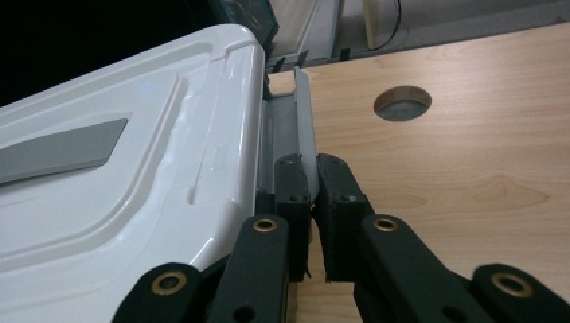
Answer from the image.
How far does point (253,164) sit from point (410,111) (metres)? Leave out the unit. 0.21
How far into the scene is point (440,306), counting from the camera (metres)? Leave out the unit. 0.05
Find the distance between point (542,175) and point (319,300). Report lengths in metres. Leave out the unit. 0.16
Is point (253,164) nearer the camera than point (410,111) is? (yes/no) yes
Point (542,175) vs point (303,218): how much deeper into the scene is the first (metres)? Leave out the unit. 0.11
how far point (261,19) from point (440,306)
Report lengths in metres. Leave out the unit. 1.84
